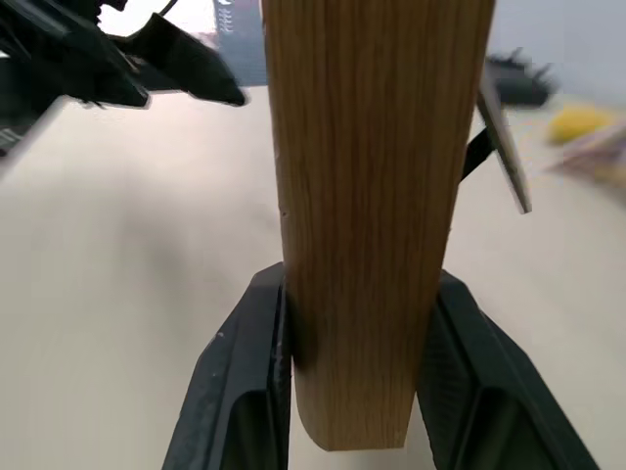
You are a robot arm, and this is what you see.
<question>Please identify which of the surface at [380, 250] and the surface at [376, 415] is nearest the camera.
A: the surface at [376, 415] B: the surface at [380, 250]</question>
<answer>B</answer>
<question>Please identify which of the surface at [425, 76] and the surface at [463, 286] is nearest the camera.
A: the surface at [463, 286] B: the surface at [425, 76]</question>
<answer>B</answer>
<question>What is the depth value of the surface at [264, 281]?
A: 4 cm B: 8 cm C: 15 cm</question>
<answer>B</answer>
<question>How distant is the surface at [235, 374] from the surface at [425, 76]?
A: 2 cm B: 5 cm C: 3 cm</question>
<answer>B</answer>
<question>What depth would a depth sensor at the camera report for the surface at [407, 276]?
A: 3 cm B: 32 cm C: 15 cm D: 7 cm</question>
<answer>D</answer>
